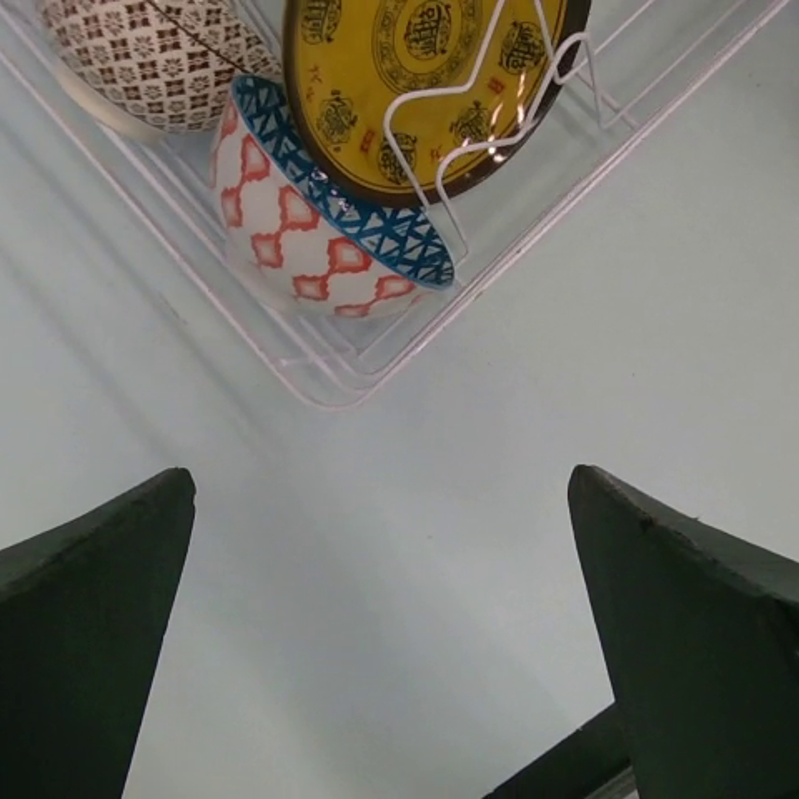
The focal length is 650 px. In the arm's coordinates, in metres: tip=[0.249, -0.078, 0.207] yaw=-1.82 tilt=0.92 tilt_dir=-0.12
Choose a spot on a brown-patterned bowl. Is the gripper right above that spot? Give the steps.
Brown-patterned bowl: at (150, 65)
Spot straight below the gripper: (447, 448)
Gap right in the image: about -0.106 m
Gap up in the image: about 0.155 m
Image right, in the arm's axes = (cos(yaw), sin(yaw)) = (cos(-1.82), sin(-1.82)) = (-0.247, -0.969)
Image up, in the arm's axes = (-sin(yaw), cos(yaw)) = (0.969, -0.247)
Move = gap right * image right + gap up * image up = -0.106 * (-0.247, -0.969) + 0.155 * (0.969, -0.247) = (0.176, 0.064) m
Goal = tip + move = (0.249, -0.078) + (0.176, 0.064) = (0.425, -0.014) m
Distance to move = sqrt(0.176^2 + 0.064^2) = 0.187 m
Lined up (within 0.02 m)? 0.187 >= 0.02, so no
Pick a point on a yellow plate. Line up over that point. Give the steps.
Yellow plate: at (357, 54)
Spot straight below the gripper: (447, 448)
Gap right in the image: about -0.028 m
Gap up in the image: about 0.164 m
Image right, in the arm's axes = (cos(yaw), sin(yaw)) = (cos(-1.82), sin(-1.82)) = (-0.247, -0.969)
Image up, in the arm's axes = (-sin(yaw), cos(yaw)) = (0.969, -0.247)
Move = gap right * image right + gap up * image up = -0.028 * (-0.247, -0.969) + 0.164 * (0.969, -0.247) = (0.166, -0.013) m
Goal = tip + move = (0.249, -0.078) + (0.166, -0.013) = (0.415, -0.091) m
Distance to move = sqrt(0.166^2 + (-0.013)^2) = 0.167 m
Lined up before moving (within 0.02 m)? 0.167 >= 0.02, so no
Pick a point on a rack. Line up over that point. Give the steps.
Rack: at (650, 50)
Spot straight below the gripper: (447, 448)
Gap right in the image: about 0.105 m
Gap up in the image: about 0.201 m
Image right, in the arm's axes = (cos(yaw), sin(yaw)) = (cos(-1.82), sin(-1.82)) = (-0.247, -0.969)
Image up, in the arm's axes = (-sin(yaw), cos(yaw)) = (0.969, -0.247)
Move = gap right * image right + gap up * image up = 0.105 * (-0.247, -0.969) + 0.201 * (0.969, -0.247) = (0.169, -0.151) m
Goal = tip + move = (0.249, -0.078) + (0.169, -0.151) = (0.418, -0.229) m
Distance to move = sqrt(0.169^2 + (-0.151)^2) = 0.227 m
Lined up before moving (within 0.02 m)? 0.227 >= 0.02, so no
